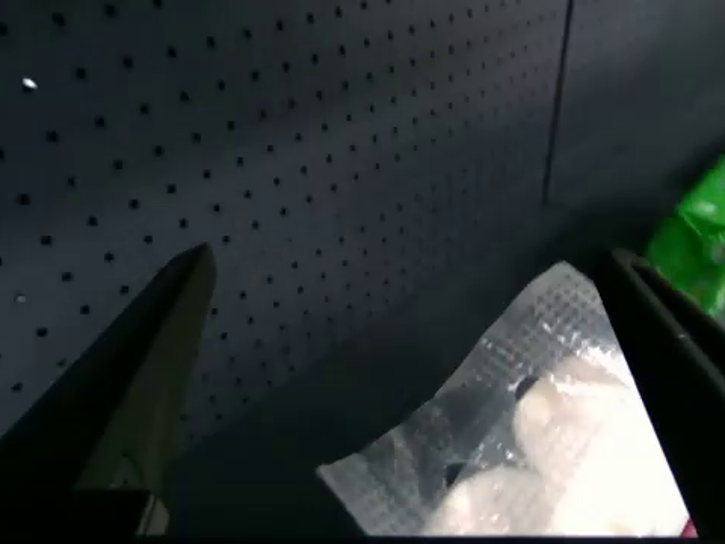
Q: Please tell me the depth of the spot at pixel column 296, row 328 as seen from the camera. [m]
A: 0.42 metres or so.
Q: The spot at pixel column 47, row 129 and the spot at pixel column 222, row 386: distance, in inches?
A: approx 9 inches
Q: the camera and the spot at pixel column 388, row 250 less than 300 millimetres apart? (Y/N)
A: N
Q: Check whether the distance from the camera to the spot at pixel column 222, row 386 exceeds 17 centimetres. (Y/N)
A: Y
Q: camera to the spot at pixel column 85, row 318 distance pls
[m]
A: Its depth is about 0.31 metres.
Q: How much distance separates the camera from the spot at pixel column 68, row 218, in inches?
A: Depth: 11 inches.
